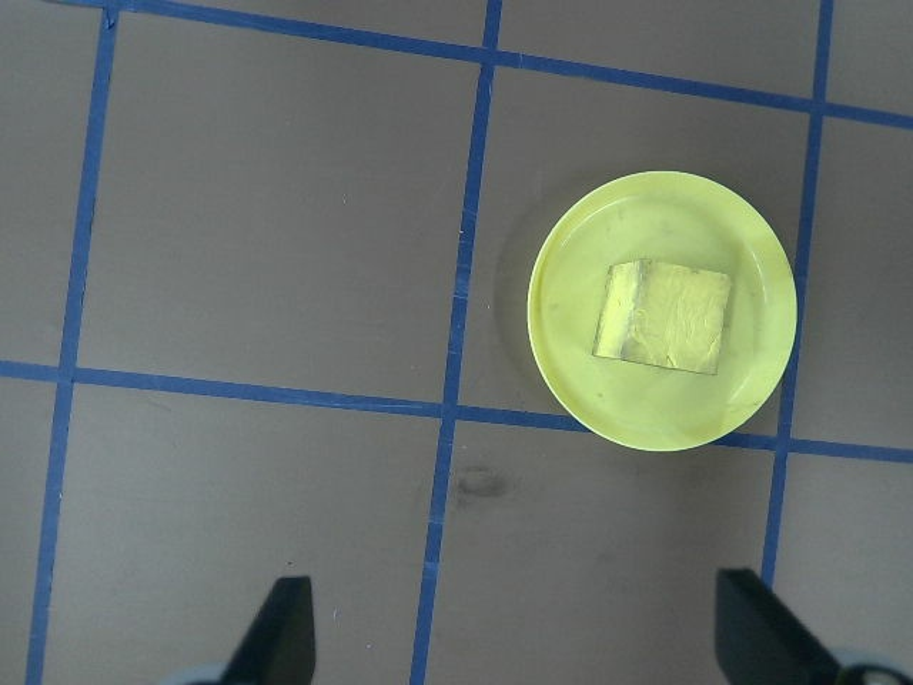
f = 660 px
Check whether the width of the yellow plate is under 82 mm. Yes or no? no
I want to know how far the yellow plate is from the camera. roughly 449 mm
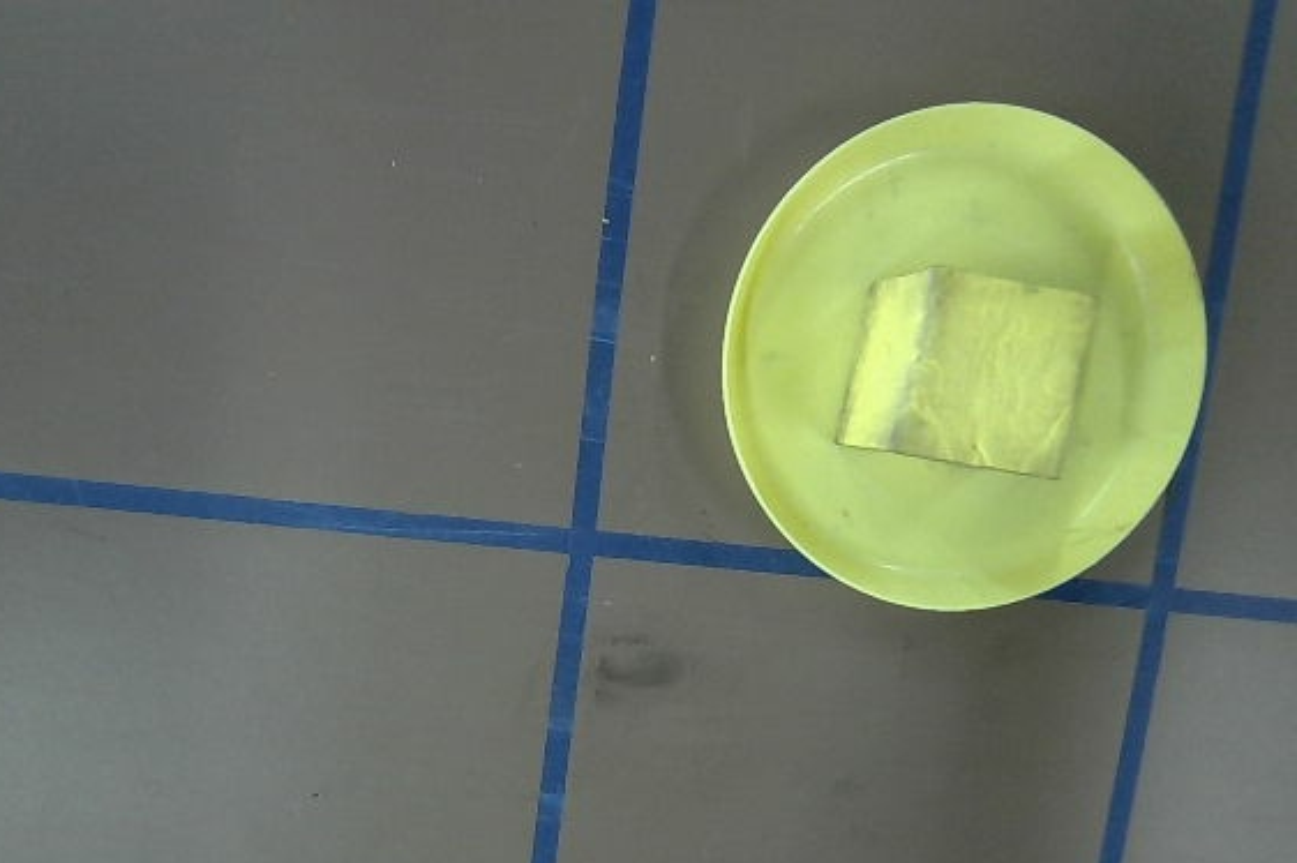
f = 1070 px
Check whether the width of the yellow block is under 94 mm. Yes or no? yes
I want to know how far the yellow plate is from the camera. roughly 400 mm
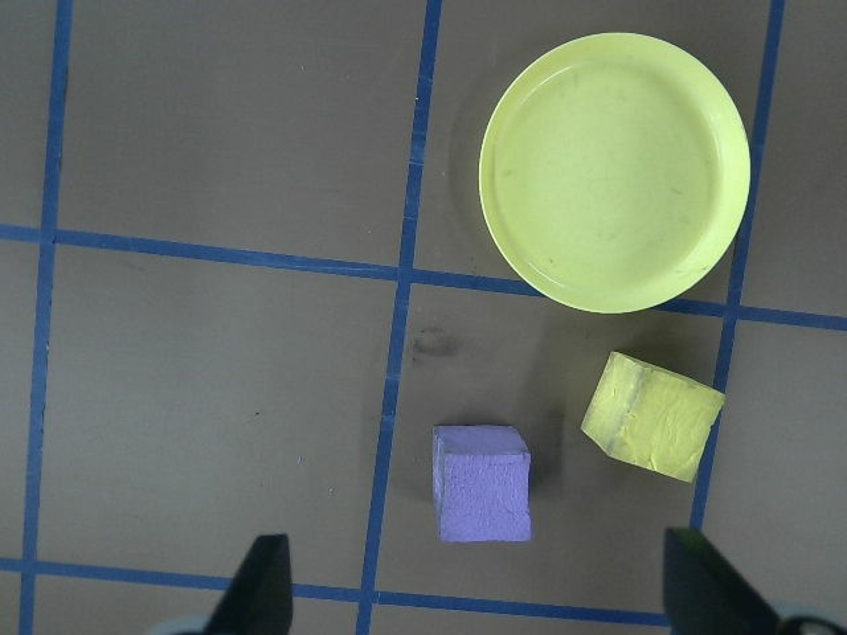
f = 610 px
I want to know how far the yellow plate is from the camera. roughly 423 mm
